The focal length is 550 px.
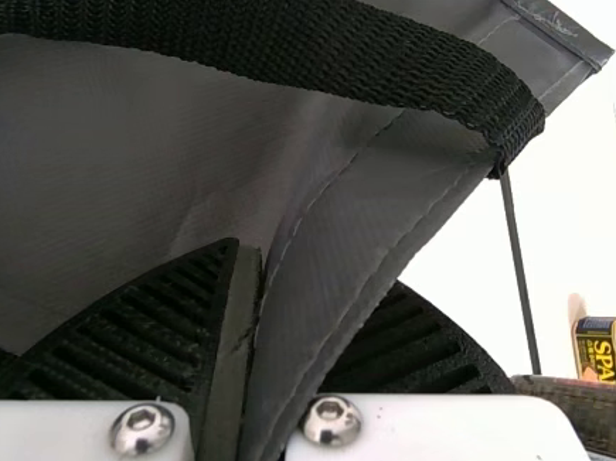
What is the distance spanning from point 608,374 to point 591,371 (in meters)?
0.018

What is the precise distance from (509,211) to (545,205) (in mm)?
73

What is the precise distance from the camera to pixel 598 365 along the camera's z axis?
1.980 ft

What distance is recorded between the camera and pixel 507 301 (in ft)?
1.821

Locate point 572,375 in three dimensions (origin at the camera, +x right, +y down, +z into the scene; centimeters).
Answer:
(29.4, 16.1, 61.8)

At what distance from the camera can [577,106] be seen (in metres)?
0.681

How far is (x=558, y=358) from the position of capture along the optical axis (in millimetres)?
603

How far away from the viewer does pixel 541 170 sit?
2.018 ft

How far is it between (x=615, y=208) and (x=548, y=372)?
0.265 meters

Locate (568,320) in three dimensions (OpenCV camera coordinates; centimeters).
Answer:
(29.2, 10.1, 62.2)

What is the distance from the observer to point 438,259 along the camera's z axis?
497mm

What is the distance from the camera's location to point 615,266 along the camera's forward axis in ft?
2.303

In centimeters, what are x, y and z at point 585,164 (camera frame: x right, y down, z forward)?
(34.4, -8.2, 68.0)

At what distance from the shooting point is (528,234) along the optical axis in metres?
0.588

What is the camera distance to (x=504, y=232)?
1.848 feet
